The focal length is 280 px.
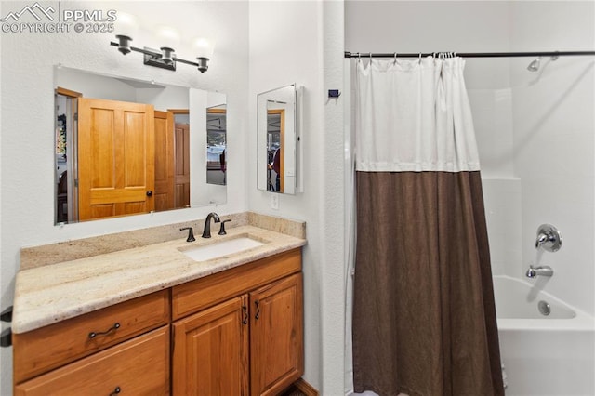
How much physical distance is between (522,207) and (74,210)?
2905 millimetres

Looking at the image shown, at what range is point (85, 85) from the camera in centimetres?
139

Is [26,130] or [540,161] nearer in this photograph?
[26,130]

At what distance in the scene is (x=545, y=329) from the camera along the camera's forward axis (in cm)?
142

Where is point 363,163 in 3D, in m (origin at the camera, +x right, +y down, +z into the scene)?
(0.39, -0.21, 1.63)

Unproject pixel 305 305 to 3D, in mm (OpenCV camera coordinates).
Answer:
(50, 680, 1744)

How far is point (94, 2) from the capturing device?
139 centimetres

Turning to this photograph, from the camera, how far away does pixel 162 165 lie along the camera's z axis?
5.47ft

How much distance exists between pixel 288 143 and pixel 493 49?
6.06 ft

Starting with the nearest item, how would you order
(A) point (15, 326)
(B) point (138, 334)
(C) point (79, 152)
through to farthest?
(A) point (15, 326), (B) point (138, 334), (C) point (79, 152)

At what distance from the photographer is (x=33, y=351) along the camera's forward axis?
33.0 inches

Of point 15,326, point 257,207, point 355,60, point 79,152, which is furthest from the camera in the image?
point 257,207

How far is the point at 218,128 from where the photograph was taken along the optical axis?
192 cm

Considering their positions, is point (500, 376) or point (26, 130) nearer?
point (26, 130)

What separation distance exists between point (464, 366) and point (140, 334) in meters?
1.65

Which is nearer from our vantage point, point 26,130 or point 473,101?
point 26,130

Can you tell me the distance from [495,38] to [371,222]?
6.10 ft

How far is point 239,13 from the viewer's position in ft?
6.57

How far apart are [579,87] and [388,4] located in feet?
4.51

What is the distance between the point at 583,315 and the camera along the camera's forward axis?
5.08 ft

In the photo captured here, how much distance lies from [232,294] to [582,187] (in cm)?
211

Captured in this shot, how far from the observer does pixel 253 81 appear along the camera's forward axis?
2043 mm

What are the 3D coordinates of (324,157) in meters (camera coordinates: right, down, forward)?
(0.15, -0.23, 1.55)
